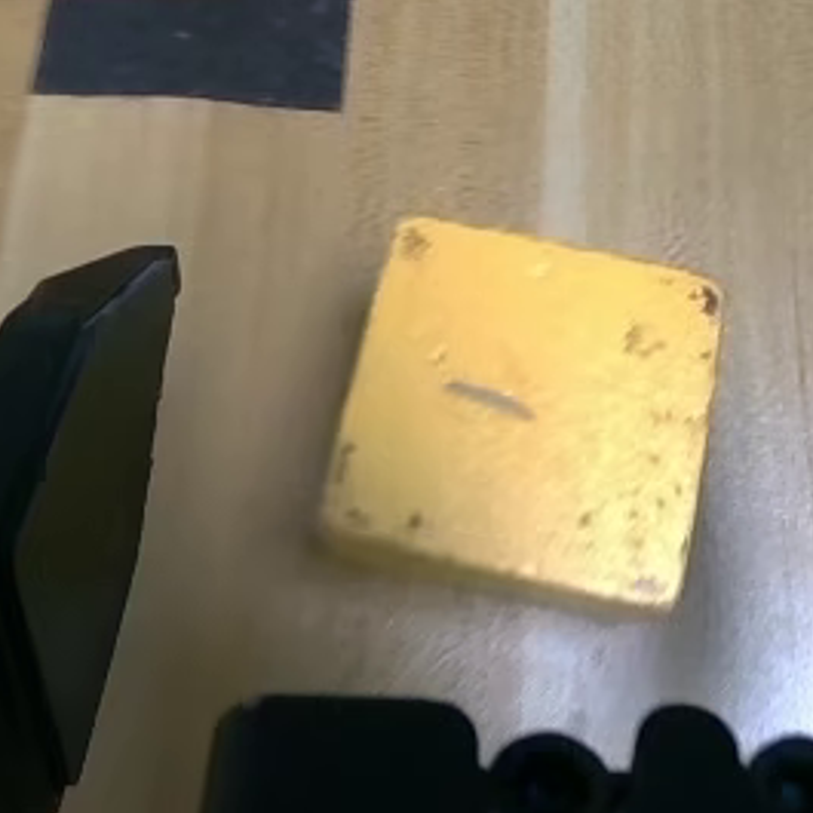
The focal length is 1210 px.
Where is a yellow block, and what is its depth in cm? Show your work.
Position in the image: (532, 391)
Edge pixels: (355, 382), (705, 448)
Size in pixels = sqrt((705 - 355)^2 + (448 - 382)^2) = 356 px
True size ≈ 3.8 cm
Distance = focal length * true size / size in pixels = 1210 * 3.8 / 356 = 12.9 cm
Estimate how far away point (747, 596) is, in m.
0.160
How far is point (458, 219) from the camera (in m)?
0.181
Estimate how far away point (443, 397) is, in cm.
13.2
